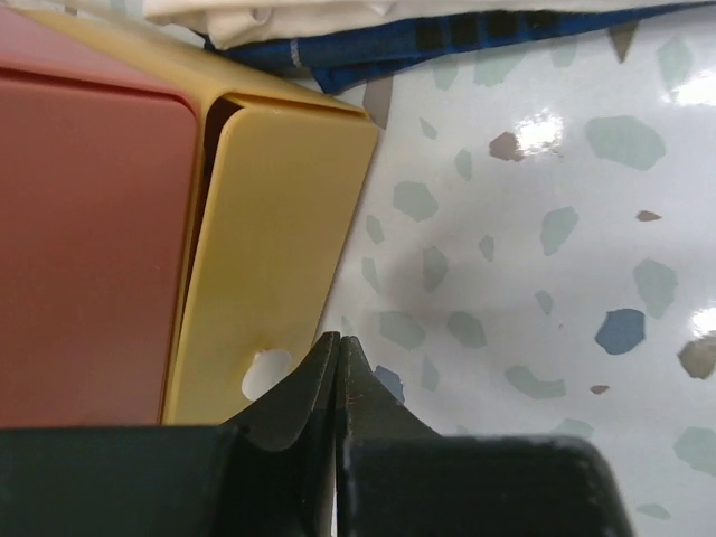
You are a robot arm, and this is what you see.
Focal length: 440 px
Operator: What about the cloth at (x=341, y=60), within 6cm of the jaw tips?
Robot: no
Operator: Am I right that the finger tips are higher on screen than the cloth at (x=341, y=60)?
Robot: no
